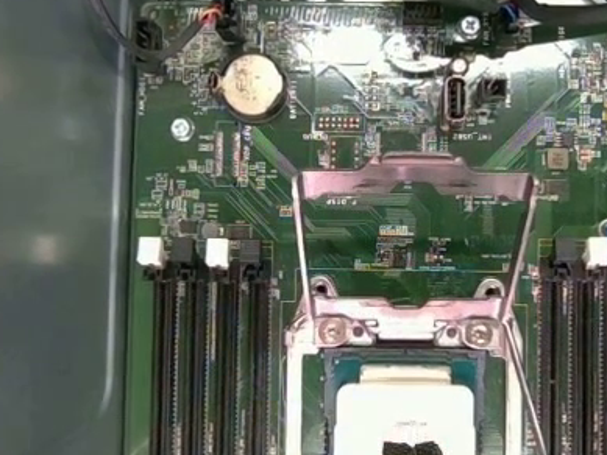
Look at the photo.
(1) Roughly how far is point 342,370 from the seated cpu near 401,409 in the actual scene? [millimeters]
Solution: 22 millimeters
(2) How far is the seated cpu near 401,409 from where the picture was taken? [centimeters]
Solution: 19.0 centimeters
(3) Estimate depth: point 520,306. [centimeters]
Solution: 19.4 centimeters
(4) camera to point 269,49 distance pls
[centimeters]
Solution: 20.7 centimeters
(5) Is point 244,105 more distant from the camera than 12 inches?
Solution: No
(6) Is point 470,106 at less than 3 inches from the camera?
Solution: No
